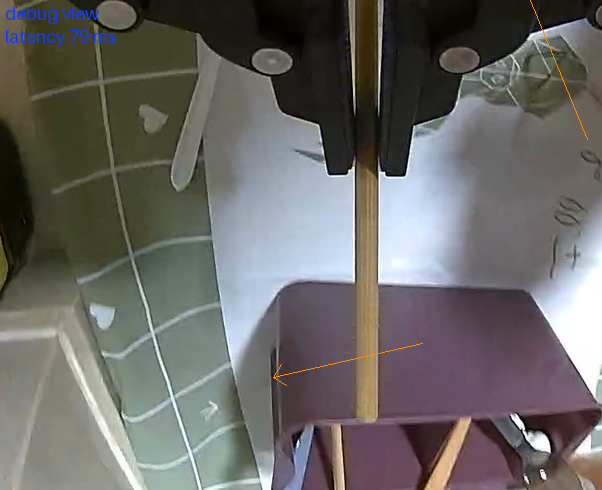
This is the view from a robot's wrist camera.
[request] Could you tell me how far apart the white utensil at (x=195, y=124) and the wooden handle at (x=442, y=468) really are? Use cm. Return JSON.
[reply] {"estimate_cm": 23.8}
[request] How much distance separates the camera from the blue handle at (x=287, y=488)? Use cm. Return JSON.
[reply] {"estimate_cm": 25.6}
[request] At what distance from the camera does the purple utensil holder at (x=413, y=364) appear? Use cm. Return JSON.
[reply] {"estimate_cm": 25.7}
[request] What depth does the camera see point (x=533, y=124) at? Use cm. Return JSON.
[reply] {"estimate_cm": 25.8}
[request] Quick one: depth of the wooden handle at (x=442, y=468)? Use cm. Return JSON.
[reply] {"estimate_cm": 27.5}
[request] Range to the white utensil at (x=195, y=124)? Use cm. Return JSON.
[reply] {"estimate_cm": 24.6}
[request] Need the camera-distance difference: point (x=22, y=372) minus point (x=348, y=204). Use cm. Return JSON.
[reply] {"estimate_cm": -5.8}
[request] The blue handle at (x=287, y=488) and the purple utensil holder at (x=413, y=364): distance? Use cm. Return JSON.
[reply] {"estimate_cm": 9.8}
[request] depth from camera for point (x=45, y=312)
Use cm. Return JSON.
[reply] {"estimate_cm": 23.9}
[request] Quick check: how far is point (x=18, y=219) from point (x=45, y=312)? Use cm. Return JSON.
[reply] {"estimate_cm": 5.2}
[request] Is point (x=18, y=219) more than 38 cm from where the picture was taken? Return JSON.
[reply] {"estimate": false}
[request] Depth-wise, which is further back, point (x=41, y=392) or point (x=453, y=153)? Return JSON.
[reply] {"estimate": "point (x=453, y=153)"}
